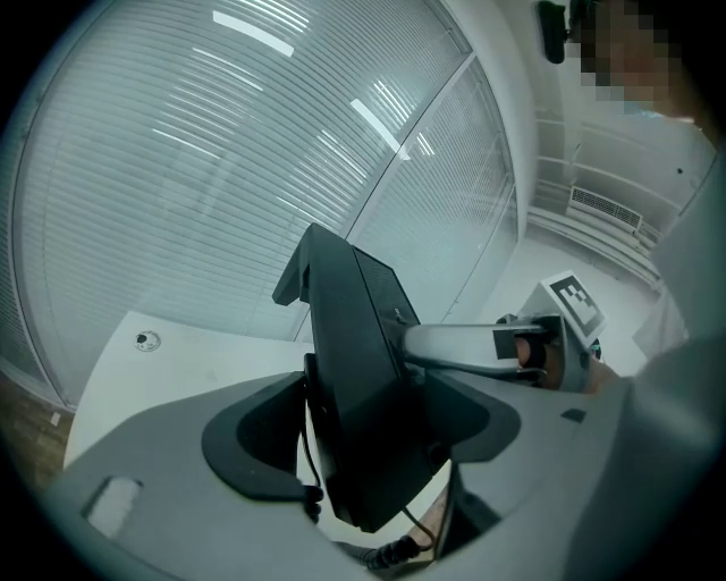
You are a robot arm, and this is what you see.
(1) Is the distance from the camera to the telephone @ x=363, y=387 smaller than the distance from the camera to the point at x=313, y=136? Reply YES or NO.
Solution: YES
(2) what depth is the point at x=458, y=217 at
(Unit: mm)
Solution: 848 millimeters
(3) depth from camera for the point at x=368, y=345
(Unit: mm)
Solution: 110 millimeters
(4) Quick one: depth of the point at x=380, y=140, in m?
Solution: 0.444 meters
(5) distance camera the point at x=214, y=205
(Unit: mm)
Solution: 309 millimeters
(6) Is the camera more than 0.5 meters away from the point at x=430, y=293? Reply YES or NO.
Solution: YES
